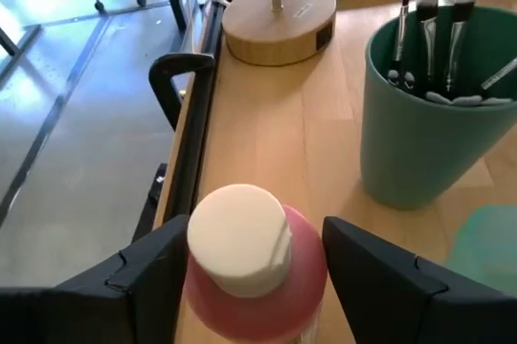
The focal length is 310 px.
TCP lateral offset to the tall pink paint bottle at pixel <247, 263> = left 5 mm
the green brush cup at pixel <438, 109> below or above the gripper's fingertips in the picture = above
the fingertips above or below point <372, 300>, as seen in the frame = above
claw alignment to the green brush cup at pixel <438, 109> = right 87 mm, then up 36 mm
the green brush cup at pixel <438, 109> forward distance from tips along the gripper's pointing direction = 48 mm
